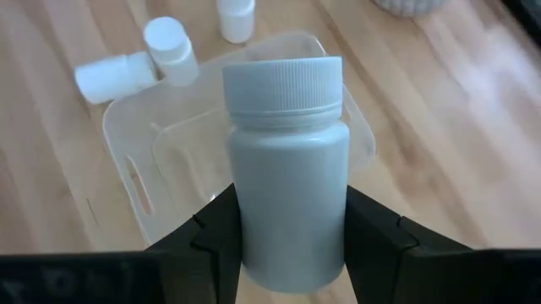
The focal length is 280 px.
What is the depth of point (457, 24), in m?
0.36
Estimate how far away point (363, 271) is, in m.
0.08
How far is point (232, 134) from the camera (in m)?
0.08
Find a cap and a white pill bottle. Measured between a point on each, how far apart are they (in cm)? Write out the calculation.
Cap: pixel (112, 78), depth ≈ 27.2 cm
White pill bottle: pixel (288, 140), depth ≈ 7.5 cm
Difference across the image ≈ 17.5 cm
Depth difference = 27.2 − 7.5 = 19.7 cm
Total distance = √(difference across the image² + depth difference²) = √(17.5² + 19.7²) = 26.4 cm
